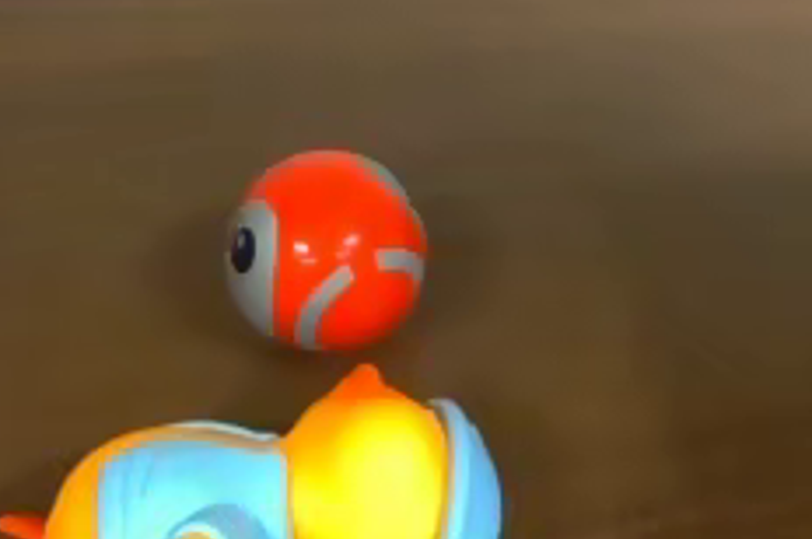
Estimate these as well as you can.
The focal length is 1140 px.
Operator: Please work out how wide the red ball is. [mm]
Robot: 54
